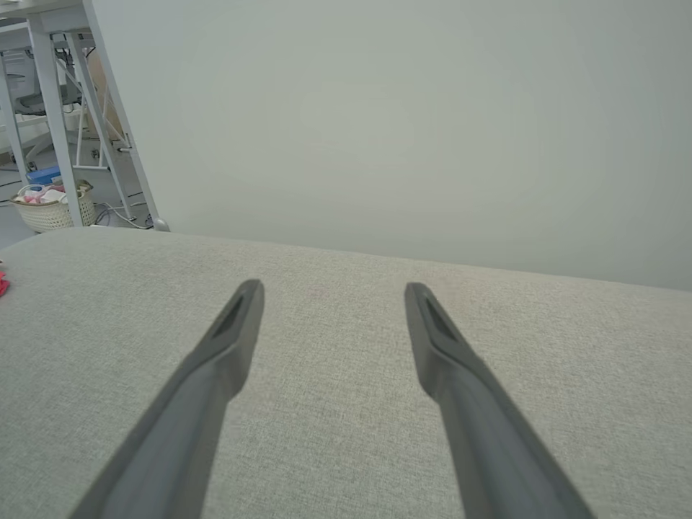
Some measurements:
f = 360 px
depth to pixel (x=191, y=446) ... 6.2 cm
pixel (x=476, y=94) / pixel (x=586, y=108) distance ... 13.9 cm
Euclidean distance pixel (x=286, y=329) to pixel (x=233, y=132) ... 48.5 cm
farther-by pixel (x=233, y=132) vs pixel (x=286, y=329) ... 33.5 cm
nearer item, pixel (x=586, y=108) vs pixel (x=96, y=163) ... Pixel (x=586, y=108)
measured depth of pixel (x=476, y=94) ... 50.5 cm
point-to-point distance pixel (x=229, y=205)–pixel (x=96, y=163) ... 208.4 cm
